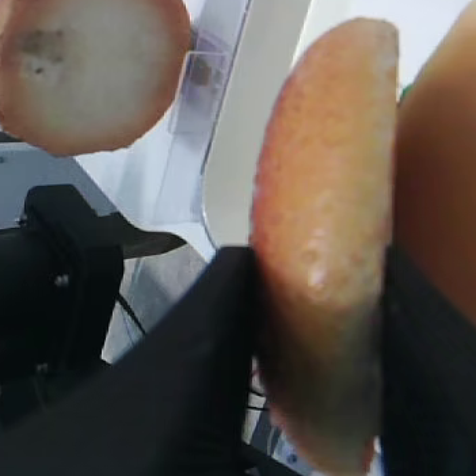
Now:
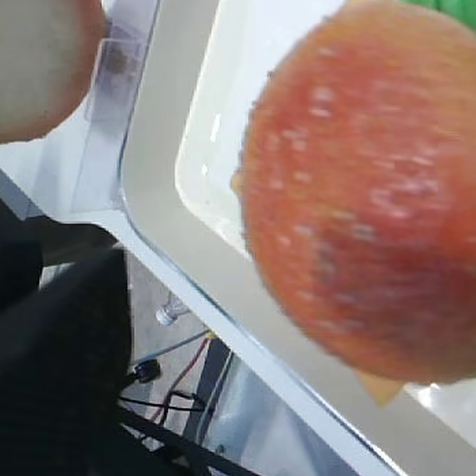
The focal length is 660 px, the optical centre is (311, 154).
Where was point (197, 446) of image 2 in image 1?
[268, 458]
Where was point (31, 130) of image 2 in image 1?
[116, 140]
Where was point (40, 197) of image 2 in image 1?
[123, 205]
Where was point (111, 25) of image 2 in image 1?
[197, 36]
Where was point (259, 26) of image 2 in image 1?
hidden
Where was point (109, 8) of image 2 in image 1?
[195, 19]
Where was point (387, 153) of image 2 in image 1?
moved
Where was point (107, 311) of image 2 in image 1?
on the gripper
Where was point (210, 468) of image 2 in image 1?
out of view
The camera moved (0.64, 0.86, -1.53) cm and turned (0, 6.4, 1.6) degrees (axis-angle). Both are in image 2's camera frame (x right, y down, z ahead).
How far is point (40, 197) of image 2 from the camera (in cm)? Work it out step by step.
In image 1: (123, 205)
Lens distortion: small
With the camera's turn undone = (123, 205) rotated by (0, -6.4, -1.6) degrees = (42, 213)
Disparity in y = 213 - 197 = 16 px
Pixels from centre = 213 - 154 = 59 px
Depth = (focal length · move down - pixels from centre · move ahead) / disparity = (660 · 0.86 - 59 · (-1.53)) / 16 = (567.6 - (-90.27)) / 16 = 657.87 / 16 = 41.1 cm
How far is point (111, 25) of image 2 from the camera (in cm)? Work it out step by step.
In image 1: (197, 36)
Lens distortion: small
With the camera's turn undone = (197, 36) rotated by (0, -6.4, -1.6) degrees = (116, 37)
Disparity in y = 37 - 25 = 12 px
Pixels from centre = 37 - 154 = -117 px
Depth = (focal length · move down - pixels from centre · move ahead) / disparity = (660 · 0.86 - (-117) · (-1.53)) / 12 = (567.6 - 179.01) / 12 = 388.59 / 12 = 32.4 cm
